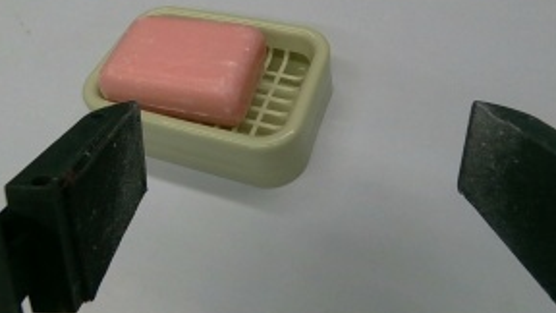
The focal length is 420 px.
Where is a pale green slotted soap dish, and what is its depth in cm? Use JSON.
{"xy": [255, 153], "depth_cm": 19.0}
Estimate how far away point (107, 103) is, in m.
0.21
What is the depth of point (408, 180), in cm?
20.4
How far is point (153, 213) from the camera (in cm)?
20.8
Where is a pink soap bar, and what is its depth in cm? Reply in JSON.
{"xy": [184, 62], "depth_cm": 20.7}
